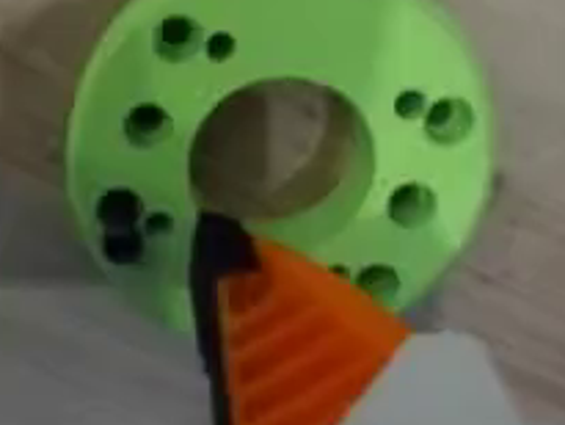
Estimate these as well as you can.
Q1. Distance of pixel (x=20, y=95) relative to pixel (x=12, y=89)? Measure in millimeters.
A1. 2

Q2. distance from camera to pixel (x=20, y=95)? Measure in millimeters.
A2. 217

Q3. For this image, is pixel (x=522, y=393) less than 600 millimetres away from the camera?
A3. yes

